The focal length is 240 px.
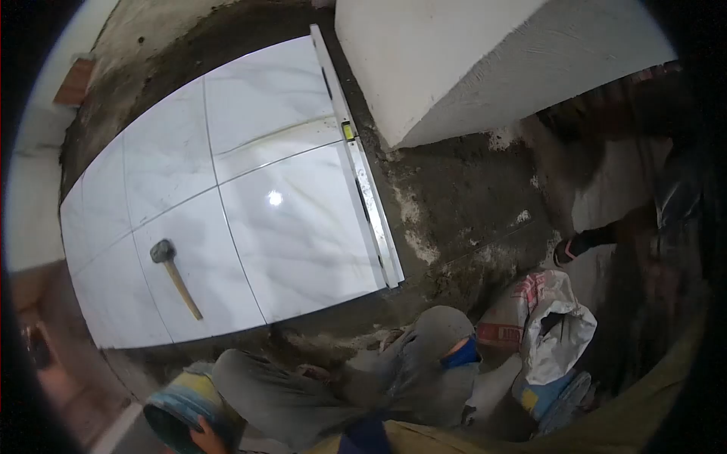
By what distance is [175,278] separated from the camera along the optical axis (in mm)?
513

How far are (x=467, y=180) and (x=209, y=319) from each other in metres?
0.867

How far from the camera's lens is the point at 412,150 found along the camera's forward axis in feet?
2.008

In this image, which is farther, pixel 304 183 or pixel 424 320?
pixel 304 183

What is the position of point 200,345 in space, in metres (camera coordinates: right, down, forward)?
(-0.532, 0.388, 0.566)

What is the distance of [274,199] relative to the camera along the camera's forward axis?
0.564 meters

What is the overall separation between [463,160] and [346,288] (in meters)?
0.495

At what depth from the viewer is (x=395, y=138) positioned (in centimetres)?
48.6

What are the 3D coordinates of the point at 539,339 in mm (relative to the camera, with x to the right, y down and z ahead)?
(616, 386, 563)

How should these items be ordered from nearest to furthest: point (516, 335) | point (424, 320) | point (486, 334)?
point (424, 320) < point (516, 335) < point (486, 334)

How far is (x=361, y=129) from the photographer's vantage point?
0.581 m

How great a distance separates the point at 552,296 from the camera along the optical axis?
0.491 metres

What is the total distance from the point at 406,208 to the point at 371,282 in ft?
0.715

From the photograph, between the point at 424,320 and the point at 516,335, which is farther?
the point at 516,335

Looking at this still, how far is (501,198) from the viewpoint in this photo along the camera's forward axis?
2.171 feet

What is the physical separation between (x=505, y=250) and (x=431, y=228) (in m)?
0.300

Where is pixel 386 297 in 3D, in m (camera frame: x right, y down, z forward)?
(0.070, 0.194, 0.628)

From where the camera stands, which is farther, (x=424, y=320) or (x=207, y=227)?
(x=207, y=227)

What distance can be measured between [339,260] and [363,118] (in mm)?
381

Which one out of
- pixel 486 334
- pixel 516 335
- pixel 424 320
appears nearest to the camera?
pixel 424 320

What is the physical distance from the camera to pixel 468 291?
646mm

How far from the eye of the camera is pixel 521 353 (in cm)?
47.0

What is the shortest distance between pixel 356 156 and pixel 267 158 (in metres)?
0.232
